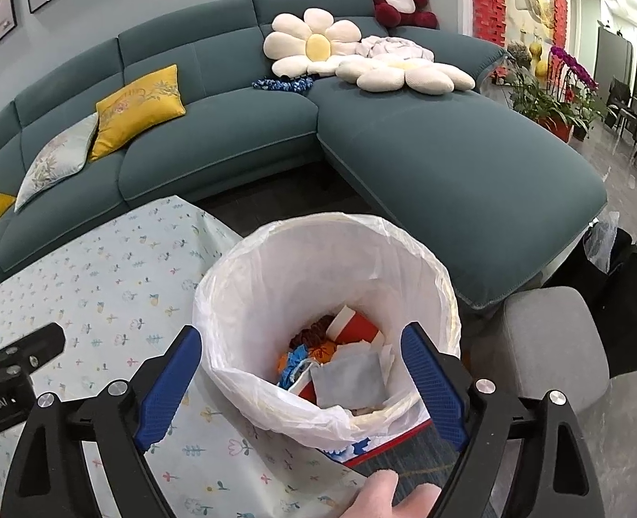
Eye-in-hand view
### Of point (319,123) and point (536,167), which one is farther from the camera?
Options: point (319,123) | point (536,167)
point (319,123)

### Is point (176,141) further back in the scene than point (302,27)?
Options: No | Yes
No

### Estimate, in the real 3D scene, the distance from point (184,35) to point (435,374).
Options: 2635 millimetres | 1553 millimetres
1553 millimetres

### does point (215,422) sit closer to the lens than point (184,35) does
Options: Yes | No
Yes

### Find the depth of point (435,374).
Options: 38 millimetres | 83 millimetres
83 millimetres

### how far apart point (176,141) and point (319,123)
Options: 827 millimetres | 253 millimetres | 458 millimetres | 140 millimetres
458 millimetres

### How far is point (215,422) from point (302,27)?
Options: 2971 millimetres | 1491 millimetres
1491 millimetres

